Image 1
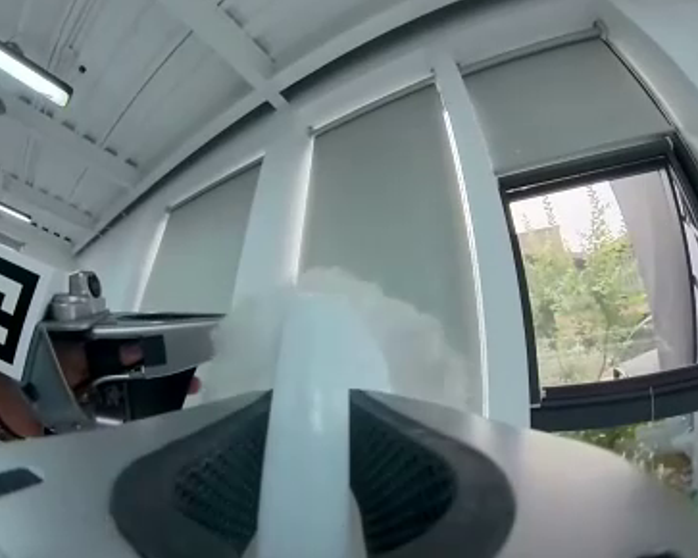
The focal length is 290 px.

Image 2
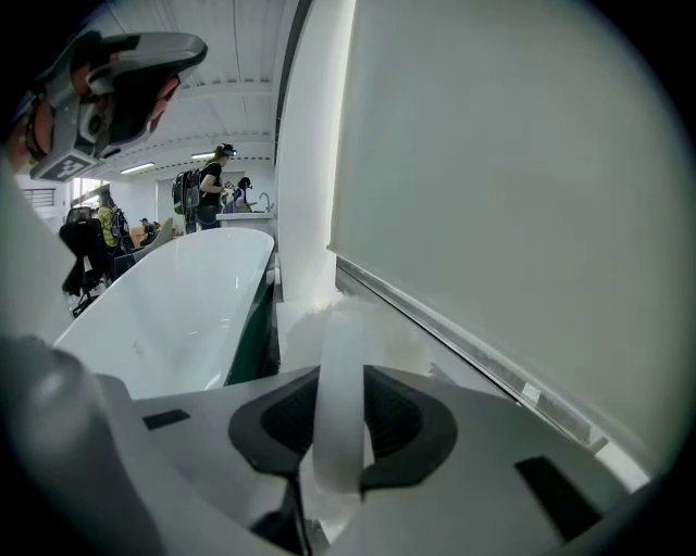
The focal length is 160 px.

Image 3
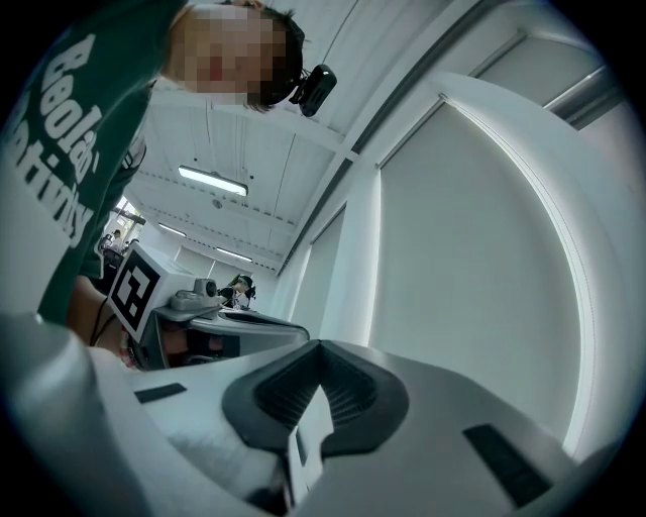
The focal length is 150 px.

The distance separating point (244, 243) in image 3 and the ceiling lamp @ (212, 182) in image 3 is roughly 2553 mm.
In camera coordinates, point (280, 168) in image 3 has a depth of 1708 mm.
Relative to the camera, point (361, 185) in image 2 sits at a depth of 343 mm.
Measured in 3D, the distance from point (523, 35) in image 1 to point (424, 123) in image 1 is 621 mm.
